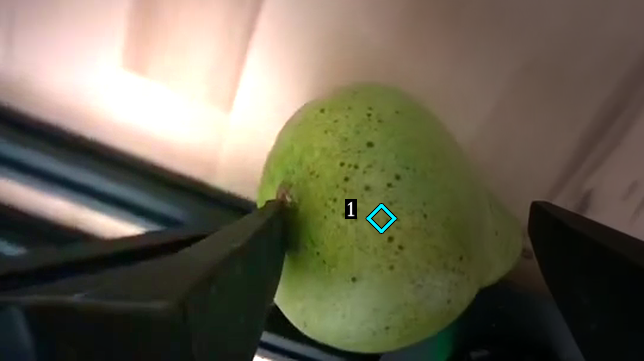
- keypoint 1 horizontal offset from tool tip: 0.4 inches to the left
